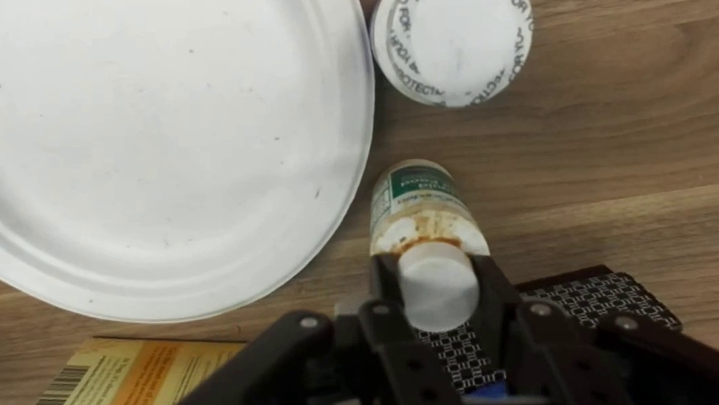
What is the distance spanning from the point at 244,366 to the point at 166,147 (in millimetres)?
161

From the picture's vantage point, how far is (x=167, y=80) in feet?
0.735

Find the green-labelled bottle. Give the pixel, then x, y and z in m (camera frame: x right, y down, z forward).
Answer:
(418, 183), at (0.024, -0.007, 0.203)

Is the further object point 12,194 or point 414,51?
point 12,194

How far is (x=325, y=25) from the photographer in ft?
0.673

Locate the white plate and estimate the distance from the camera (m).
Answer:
[130,129], 0.231 m

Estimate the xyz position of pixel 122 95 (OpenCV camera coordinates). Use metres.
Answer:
(-0.109, -0.049, 0.226)

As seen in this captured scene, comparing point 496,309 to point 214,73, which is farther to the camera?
point 214,73

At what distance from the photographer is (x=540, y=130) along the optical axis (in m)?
0.236

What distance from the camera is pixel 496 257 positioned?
25.9 cm

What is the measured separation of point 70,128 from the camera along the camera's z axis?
23.0cm

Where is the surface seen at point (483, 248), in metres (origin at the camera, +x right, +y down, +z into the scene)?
(0.042, 0.016, 0.170)

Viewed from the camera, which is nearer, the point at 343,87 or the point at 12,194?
the point at 343,87

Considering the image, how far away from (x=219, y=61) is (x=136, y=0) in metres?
0.041

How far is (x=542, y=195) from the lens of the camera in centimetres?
24.7

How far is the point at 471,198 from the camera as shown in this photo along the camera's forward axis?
24.8cm

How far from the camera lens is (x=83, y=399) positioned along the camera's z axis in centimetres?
22.5

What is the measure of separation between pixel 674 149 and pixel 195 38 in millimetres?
226

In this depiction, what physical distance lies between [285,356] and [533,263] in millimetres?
188
